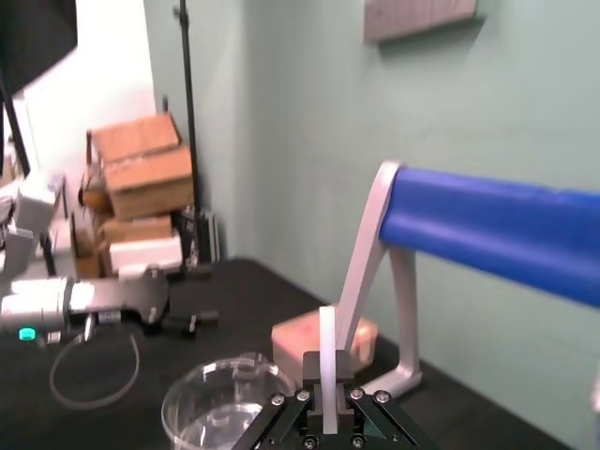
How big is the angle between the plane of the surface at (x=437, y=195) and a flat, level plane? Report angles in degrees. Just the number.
77
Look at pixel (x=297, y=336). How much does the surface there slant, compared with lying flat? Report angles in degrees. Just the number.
2
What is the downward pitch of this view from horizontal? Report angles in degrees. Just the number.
14
